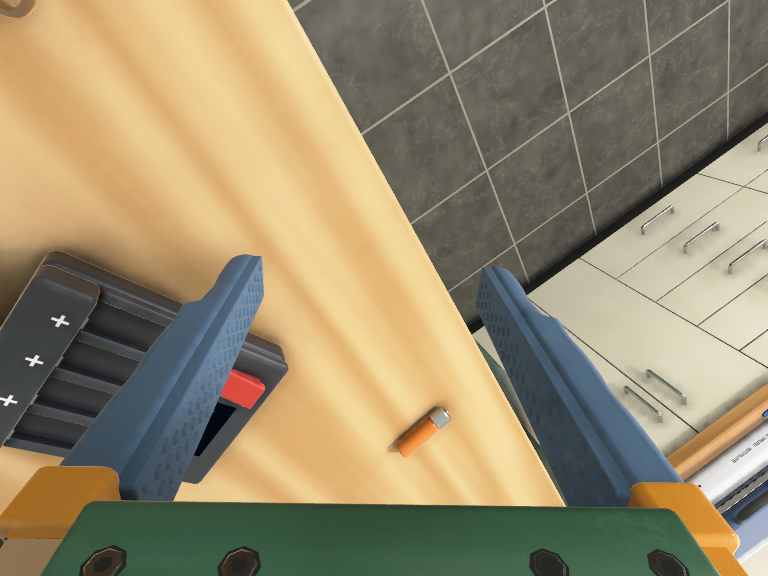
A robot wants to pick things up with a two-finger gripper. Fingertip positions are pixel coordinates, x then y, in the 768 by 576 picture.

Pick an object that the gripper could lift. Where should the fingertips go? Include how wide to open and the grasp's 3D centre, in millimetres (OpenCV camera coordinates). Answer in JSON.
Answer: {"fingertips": [[403, 417], [439, 433]], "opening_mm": 48, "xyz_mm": [31, 113, 364]}

